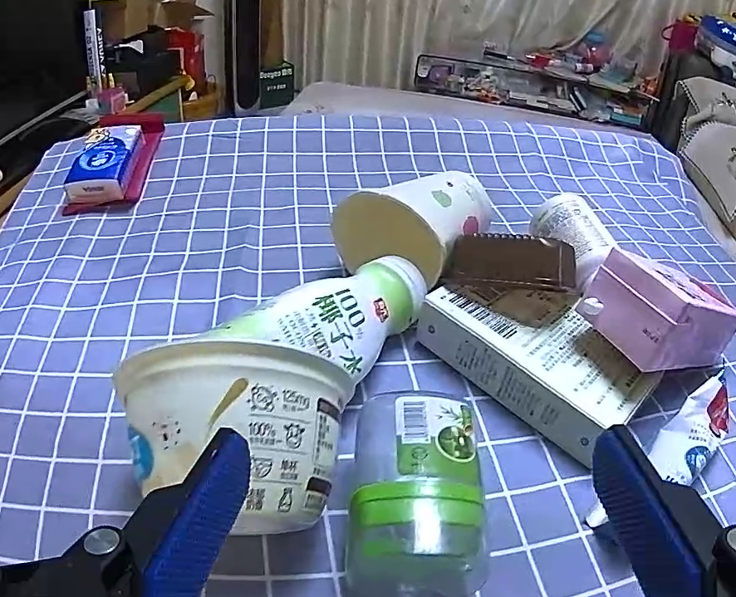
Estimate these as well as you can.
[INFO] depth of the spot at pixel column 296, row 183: 41.2 cm
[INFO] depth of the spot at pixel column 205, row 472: 9.2 cm
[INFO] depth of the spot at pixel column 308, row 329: 20.5 cm
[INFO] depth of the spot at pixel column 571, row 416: 21.1 cm
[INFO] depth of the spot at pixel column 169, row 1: 181.3 cm
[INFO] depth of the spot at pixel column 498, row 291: 26.6 cm
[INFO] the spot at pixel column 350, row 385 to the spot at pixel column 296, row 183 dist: 26.6 cm
